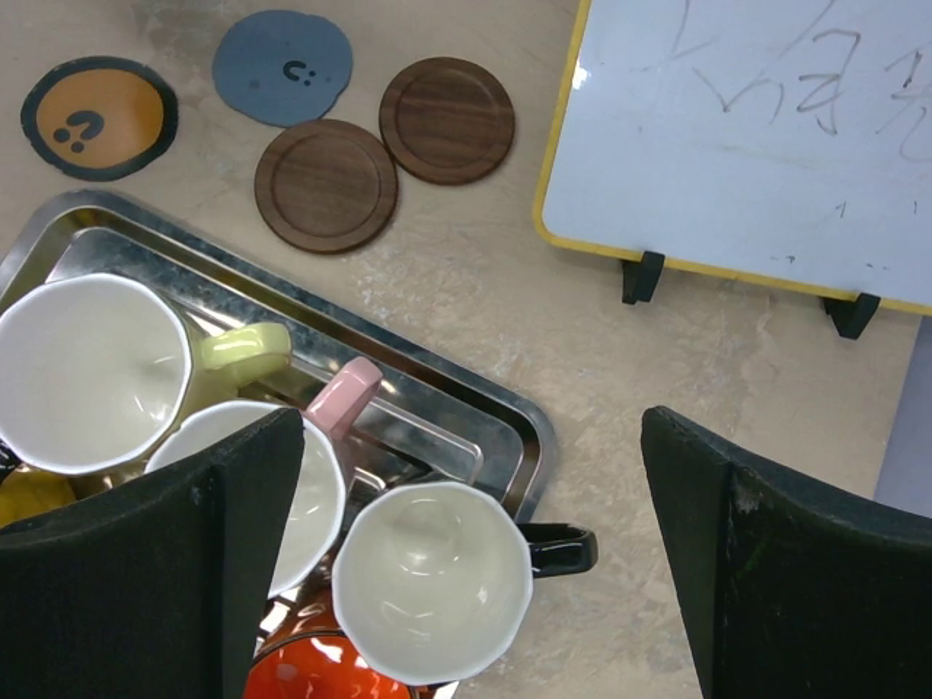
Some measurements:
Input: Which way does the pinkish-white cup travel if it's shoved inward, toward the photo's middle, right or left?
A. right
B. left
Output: A
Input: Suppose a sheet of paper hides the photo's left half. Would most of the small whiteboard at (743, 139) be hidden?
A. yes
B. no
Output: B
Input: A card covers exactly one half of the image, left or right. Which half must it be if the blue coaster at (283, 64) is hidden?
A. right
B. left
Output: B
